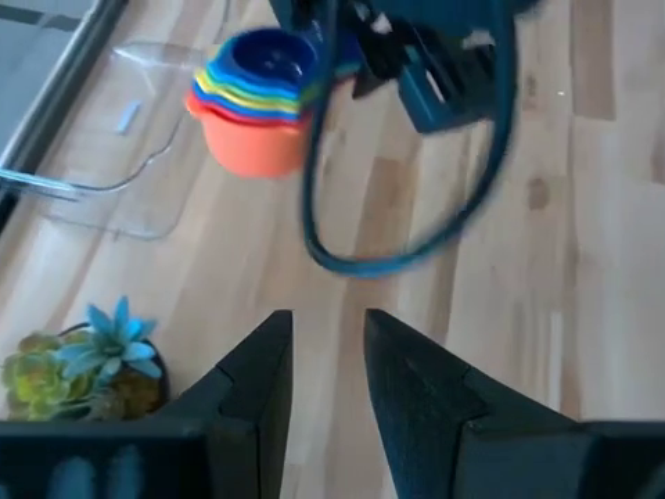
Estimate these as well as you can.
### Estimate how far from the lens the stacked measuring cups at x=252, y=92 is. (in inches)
9.7 inches

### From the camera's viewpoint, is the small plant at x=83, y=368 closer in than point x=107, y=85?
Yes

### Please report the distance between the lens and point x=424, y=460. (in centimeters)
7.3 centimeters

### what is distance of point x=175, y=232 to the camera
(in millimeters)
396 millimeters

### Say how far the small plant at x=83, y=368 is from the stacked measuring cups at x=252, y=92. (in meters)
0.186 meters

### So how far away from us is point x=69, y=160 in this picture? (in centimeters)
42.2 centimeters

